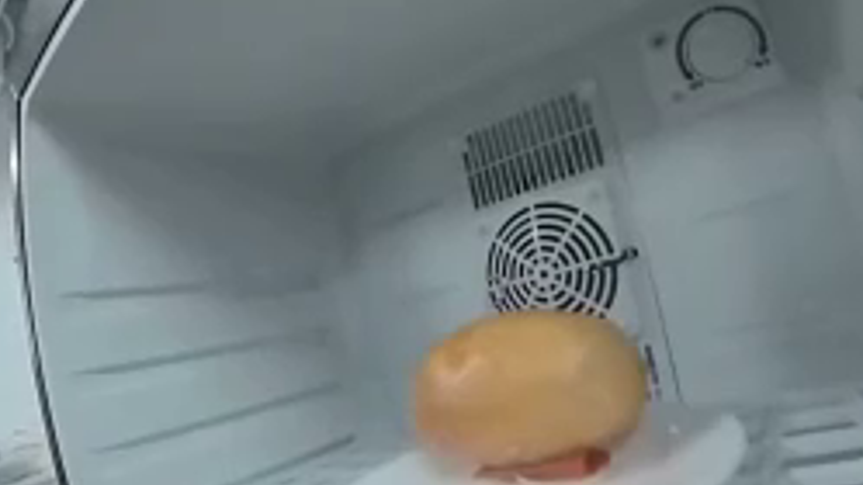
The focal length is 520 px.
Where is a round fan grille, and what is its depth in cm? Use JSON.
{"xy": [552, 254], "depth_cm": 29.3}
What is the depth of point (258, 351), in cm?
31.2
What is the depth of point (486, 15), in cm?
25.6
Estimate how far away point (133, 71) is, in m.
0.219
